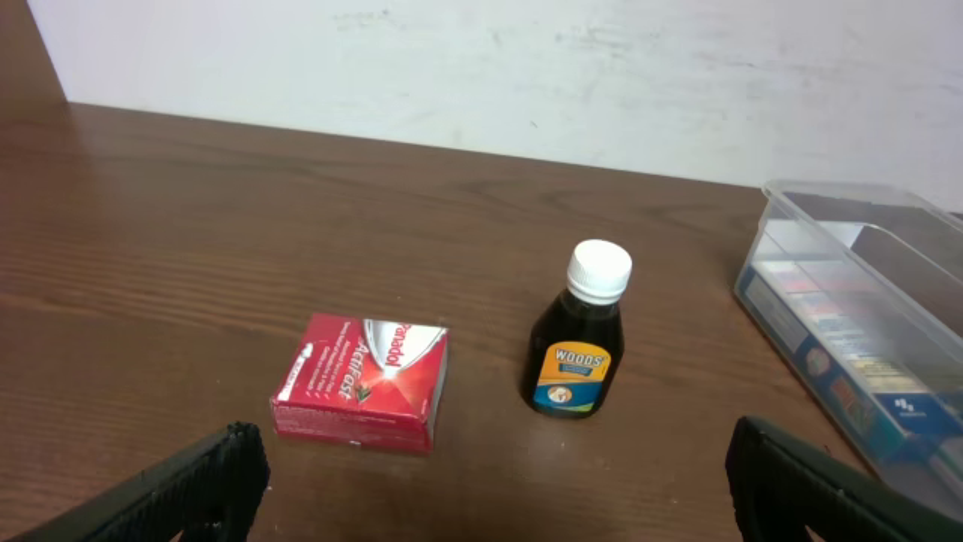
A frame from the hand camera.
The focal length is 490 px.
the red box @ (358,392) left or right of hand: Left.
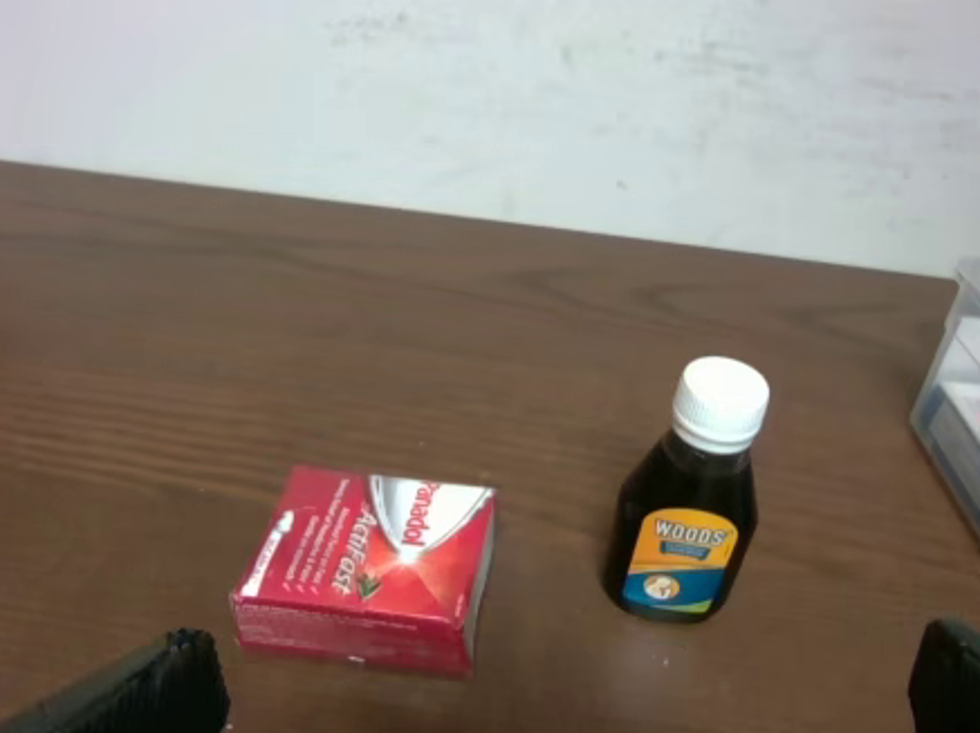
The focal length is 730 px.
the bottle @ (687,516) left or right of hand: Right.
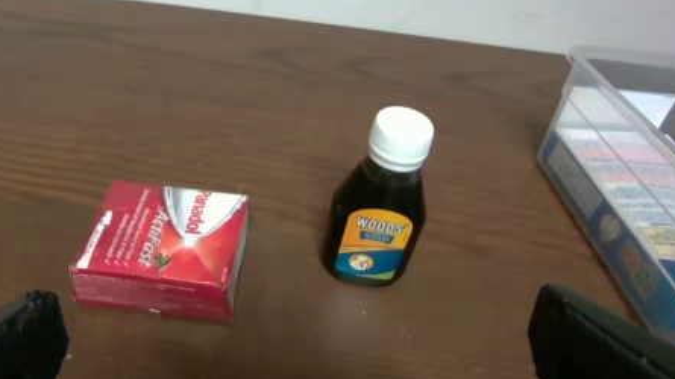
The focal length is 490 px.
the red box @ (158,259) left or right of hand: Left.
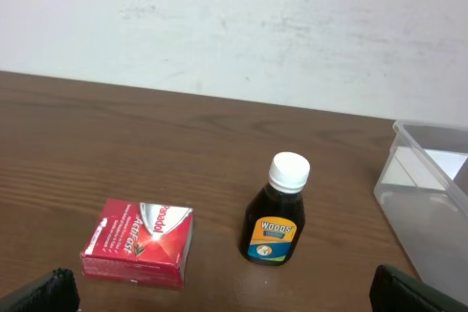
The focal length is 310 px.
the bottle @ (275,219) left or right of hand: Right.
